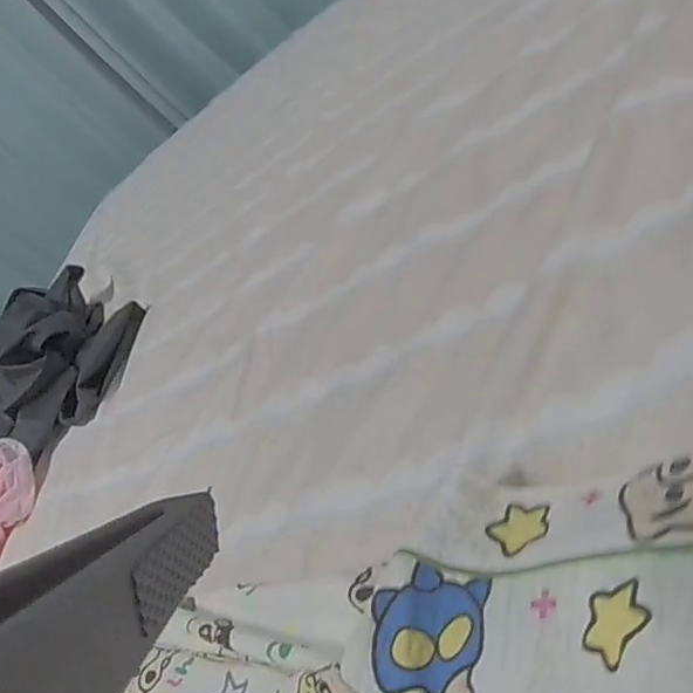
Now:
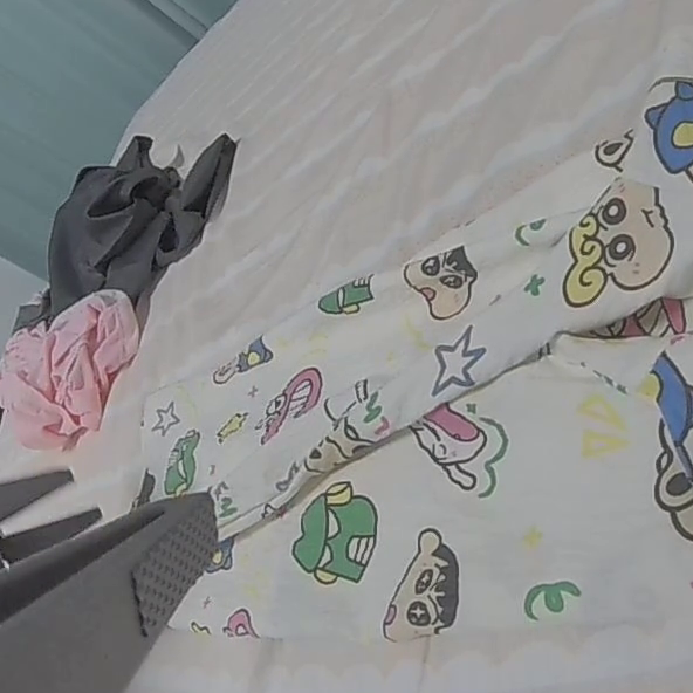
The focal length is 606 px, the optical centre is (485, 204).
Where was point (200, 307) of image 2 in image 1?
[77, 501]
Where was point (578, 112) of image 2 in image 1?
[382, 479]
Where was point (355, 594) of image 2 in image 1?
out of view
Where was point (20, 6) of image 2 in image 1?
[4, 74]
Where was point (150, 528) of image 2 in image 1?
on the gripper
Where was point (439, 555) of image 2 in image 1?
out of view
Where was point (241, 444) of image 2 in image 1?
out of view
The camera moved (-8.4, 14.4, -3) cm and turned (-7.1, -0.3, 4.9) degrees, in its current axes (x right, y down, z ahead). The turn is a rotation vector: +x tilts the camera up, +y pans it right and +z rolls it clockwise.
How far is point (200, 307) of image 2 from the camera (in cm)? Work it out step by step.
In image 1: (77, 501)
Lens distortion: too large to triangulate
Depth ≈ 49.7 cm
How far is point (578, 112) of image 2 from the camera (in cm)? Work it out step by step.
In image 1: (382, 479)
Lens distortion: too large to triangulate
Depth ≈ 30.1 cm
